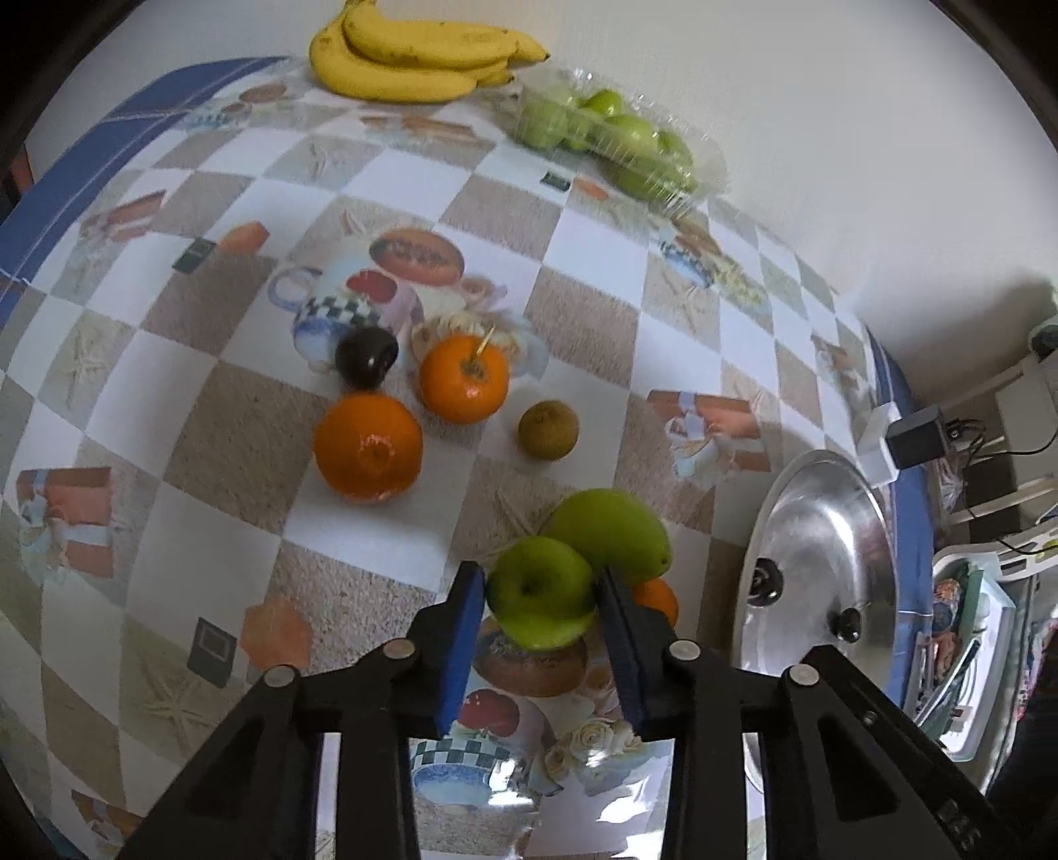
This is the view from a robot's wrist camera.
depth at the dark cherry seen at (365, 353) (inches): 5.8
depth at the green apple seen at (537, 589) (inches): 4.4
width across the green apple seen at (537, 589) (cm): 3.3
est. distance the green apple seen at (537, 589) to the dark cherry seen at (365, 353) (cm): 11.2
